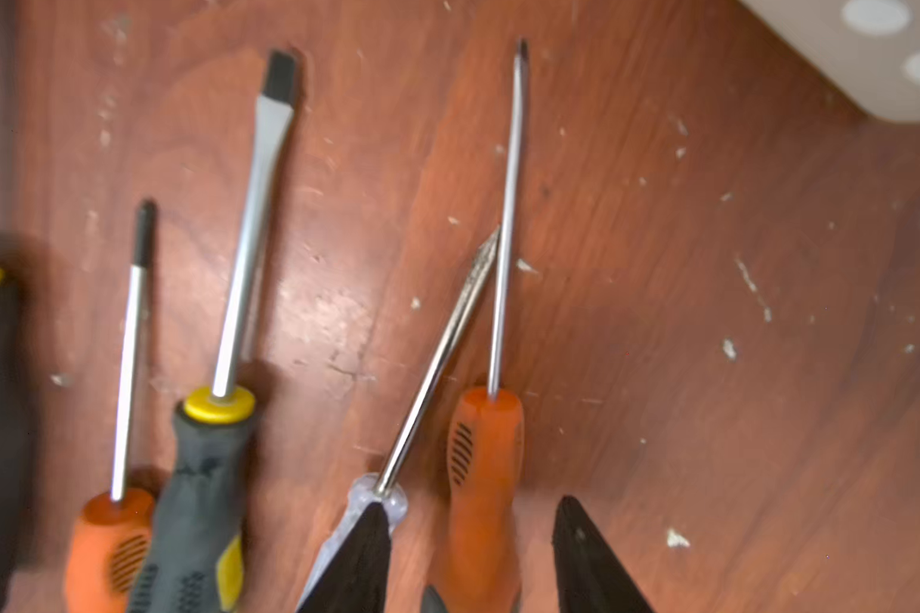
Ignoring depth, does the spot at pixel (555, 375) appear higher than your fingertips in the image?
yes
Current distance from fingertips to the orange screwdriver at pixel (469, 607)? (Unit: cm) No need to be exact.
2 centimetres
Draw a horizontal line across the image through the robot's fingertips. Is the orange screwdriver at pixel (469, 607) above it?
no
